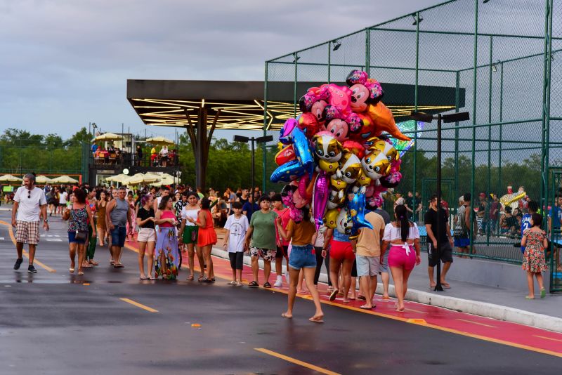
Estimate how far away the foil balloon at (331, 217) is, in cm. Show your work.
Endpoints: (331, 209), (331, 228)
Physical size ≈ 28.5 cm
Size in the image = 228 - 209 = 19 px
Focal length ≈ 890 px
Distance = focal length · physical size / size in the image = 890 · 28.5 / 19 = 1335.0 cm
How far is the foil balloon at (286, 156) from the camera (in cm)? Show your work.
Endpoints: (274, 159), (294, 151)
Physical size ≈ 30.8 cm
Size in the image = √((294 - 274)² + (159 - 151)²) = 22 px
Distance = focal length · physical size / size in the image = 890 · 30.8 / 22 = 1246.0 cm
